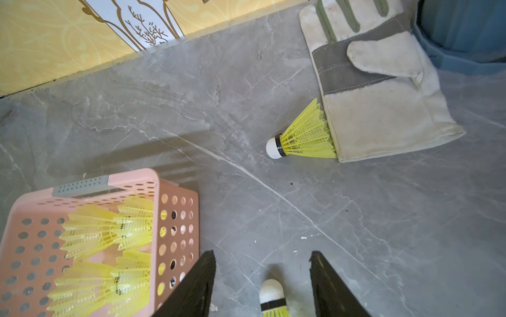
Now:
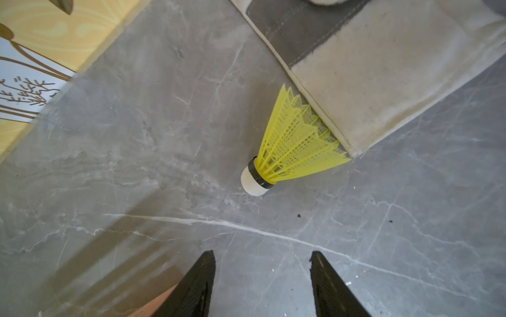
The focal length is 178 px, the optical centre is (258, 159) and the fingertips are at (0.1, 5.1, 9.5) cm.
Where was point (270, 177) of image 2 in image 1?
[287, 150]
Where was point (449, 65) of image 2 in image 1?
[416, 135]
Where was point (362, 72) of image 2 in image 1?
[365, 116]
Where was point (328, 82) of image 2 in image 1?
[343, 113]
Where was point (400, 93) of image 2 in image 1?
[382, 137]
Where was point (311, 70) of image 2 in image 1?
[336, 102]
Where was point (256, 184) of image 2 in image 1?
[276, 150]
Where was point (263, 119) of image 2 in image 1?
[295, 117]
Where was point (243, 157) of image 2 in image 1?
[271, 134]
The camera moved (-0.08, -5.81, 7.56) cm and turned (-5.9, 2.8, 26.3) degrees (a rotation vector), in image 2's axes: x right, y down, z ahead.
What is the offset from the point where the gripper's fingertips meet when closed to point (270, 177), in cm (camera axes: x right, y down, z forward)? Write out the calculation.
Same point in image 1: (287, 150)
Lens distortion: small
Corrected for the turn = (287, 150) rotated by (5.9, -2.8, -26.3) degrees = (268, 122)
Parallax in y = 122 - 177 = -55 px
Pixels from centre = 122 - 159 = -37 px
Depth = (focal length * move down - pixels from centre * move ahead) / parallax = (178 * (-5.81) - (-37) * 7.56) / (-55) = (-1034.18 - (-279.72)) / (-55) = -754.46 / (-55) = 13.7 cm
Right of the camera ~ 0.9 cm
Down from the camera ~ 1.2 cm
Offset = (right, down, depth) - fingertips = (0.9, 1.2, 13.7) - (0.1, 5.1, 9.5) = (0.8, -3.9, 4.2) cm
Between the fingers? no
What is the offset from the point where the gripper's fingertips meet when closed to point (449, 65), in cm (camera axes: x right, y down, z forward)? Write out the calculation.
Same point in image 1: (416, 135)
Lens distortion: small
Corrected for the turn = (416, 135) rotated by (5.9, -2.8, -26.3) degrees = (376, 52)
Parallax in x = 376 - 449 = -73 px
Pixels from centre = 376 - 258 = 118 px
Depth = (focal length * move right - pixels from centre * move ahead) / parallax = (178 * (-0.08) - 118 * 7.56) / (-73) = (-14.24 - 892.08) / (-73) = -906.32 / (-73) = 12.4 cm
Right of the camera ~ 13.3 cm
Down from the camera ~ -6.2 cm
Offset = (right, down, depth) - fingertips = (13.3, -6.2, 12.4) - (0.1, 5.1, 9.5) = (13.2, -11.3, 2.9) cm
Between the fingers? no
